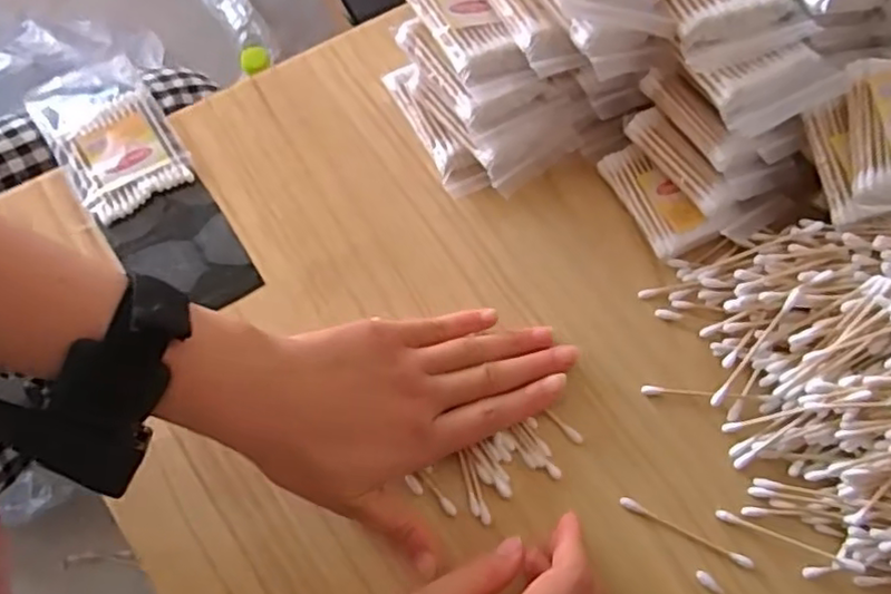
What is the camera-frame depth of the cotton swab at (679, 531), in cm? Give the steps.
Edge pixels: (619, 499), (754, 568)
Actual span across the line of sight ≈ 7.7 cm
Span in pixels = √((754 - 619)² + (568 - 499)²) = 152 px
Focal length ≈ 710 px
Distance from the camera = focal length · actual span / span in pixels = 710 · 7.7 / 152 = 36.0 cm
